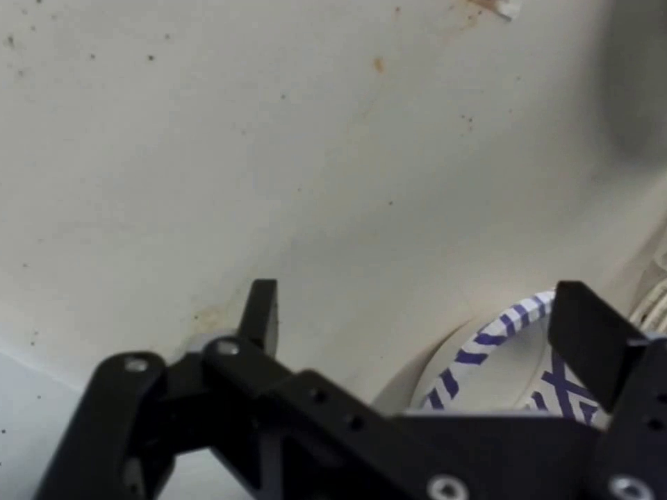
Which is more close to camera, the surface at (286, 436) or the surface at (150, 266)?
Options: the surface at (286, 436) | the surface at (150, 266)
the surface at (286, 436)
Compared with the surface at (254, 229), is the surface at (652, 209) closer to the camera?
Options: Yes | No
No
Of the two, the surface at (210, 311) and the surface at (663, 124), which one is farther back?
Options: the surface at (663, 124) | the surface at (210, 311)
the surface at (663, 124)
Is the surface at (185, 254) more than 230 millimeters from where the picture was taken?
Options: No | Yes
No
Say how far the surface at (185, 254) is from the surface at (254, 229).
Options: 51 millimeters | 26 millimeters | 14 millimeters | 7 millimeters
26 millimeters
